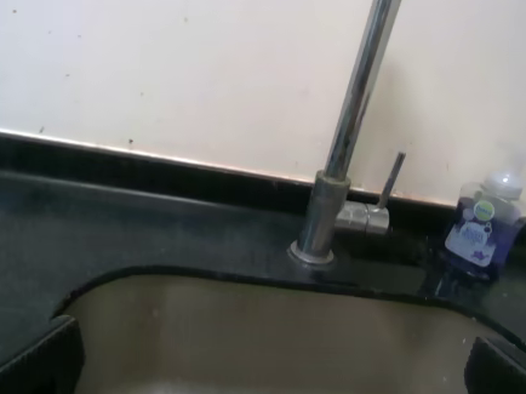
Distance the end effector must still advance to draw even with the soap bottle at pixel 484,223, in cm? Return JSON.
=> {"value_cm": 30.6}
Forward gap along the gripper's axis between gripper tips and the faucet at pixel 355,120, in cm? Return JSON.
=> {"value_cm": 28.8}
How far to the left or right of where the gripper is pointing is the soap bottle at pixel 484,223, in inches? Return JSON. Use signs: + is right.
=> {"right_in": 8.8}
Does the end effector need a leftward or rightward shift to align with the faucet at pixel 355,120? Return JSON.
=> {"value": "right"}
